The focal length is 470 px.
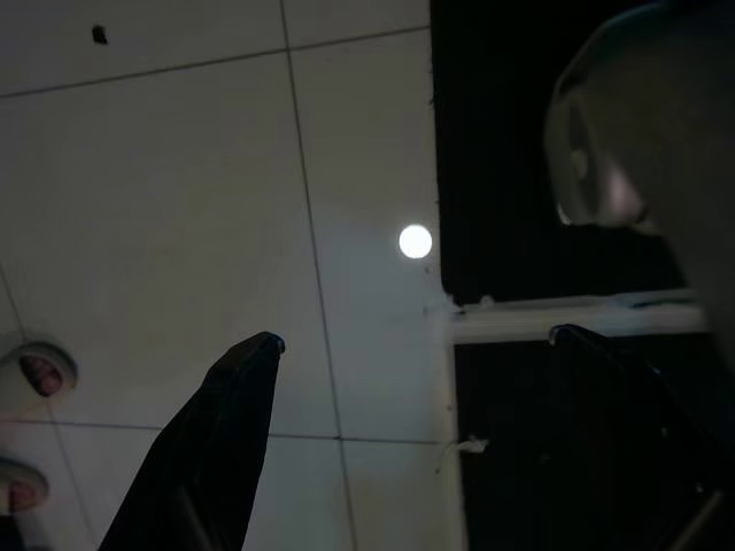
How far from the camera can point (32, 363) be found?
2.880 feet

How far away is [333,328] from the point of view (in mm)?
772

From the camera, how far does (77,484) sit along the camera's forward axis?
96.3cm

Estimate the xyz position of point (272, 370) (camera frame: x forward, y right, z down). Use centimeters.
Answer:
(10.4, -2.2, 2.1)

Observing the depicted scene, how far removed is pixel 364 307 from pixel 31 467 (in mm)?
805

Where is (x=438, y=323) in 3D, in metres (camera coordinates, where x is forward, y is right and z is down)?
(0.741, 0.106, 0.076)

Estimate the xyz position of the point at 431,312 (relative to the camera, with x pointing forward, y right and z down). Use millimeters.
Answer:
(738, 94, 60)

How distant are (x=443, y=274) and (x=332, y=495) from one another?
1.566 feet

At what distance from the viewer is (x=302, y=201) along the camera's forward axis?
0.719 m

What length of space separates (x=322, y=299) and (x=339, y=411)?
20.9 cm

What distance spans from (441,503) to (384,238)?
502 millimetres

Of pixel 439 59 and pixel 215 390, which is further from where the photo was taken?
pixel 439 59

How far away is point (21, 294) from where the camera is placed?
33.58 inches

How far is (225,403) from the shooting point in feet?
0.263

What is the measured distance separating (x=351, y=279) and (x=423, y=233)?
134mm

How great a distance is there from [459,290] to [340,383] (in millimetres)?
261

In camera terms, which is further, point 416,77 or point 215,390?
point 416,77

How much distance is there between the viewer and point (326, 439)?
0.838m

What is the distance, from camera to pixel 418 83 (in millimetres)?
641

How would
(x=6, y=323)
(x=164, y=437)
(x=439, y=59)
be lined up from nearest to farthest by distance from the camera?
1. (x=164, y=437)
2. (x=439, y=59)
3. (x=6, y=323)

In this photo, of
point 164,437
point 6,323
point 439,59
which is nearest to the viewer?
point 164,437

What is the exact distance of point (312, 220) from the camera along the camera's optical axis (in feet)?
2.380

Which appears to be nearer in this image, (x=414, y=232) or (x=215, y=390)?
(x=215, y=390)
